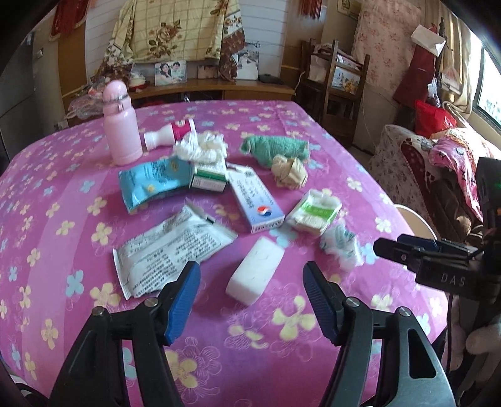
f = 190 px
If the pink bottle near 121,122 were packed so it is in the same image column as the white foam block near 249,280, would that mean pushing it right?
yes
If the image were displayed upside down on a monitor, which of the white foam block near 249,280 or the pink bottle near 121,122 would a viewer see further down the screen?
the pink bottle
If depth keying removed only the more distant of the pink bottle near 121,122 and the white foam block near 249,280, would the white foam block near 249,280 stay in the picture?
yes
With depth measured from the camera, does `depth(the white foam block near 249,280) < depth(the pink bottle near 121,122)` hold?
yes
Picture this frame reflected across its vertical center line. On which side of the pink bottle near 121,122, right or left, does the white foam block near 249,280 land?
left
